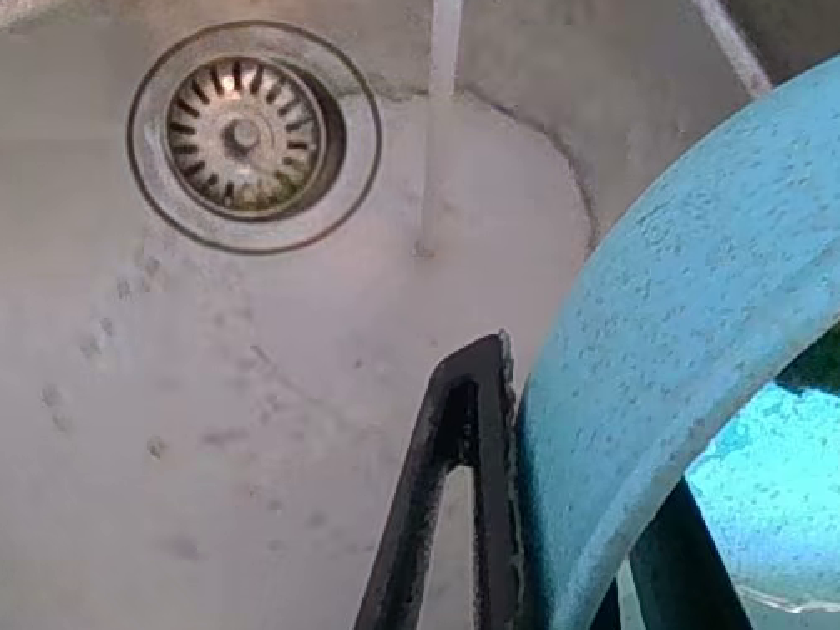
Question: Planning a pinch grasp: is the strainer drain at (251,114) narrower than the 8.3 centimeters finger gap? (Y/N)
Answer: N

